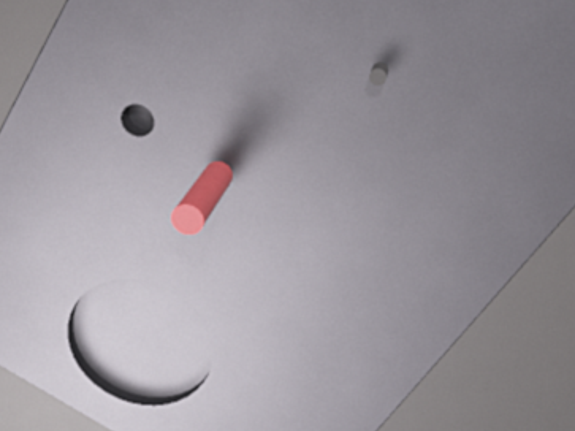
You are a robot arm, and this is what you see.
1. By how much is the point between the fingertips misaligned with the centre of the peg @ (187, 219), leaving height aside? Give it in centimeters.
5.3 cm
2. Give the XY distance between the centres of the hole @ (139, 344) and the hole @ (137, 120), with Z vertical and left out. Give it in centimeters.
6.7 cm
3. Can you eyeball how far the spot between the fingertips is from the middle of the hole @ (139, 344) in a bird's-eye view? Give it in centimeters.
10.4 cm
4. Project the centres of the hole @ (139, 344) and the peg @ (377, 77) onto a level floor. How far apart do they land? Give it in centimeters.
10.6 cm
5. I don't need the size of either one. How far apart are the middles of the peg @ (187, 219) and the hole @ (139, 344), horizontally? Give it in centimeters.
5.9 cm
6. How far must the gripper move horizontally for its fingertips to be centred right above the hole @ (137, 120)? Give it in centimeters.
6.9 cm
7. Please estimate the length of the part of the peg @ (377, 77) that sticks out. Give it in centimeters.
0.6 cm
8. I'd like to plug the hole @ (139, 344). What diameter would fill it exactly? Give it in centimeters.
4.2 cm
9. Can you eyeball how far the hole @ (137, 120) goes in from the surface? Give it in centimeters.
0.6 cm
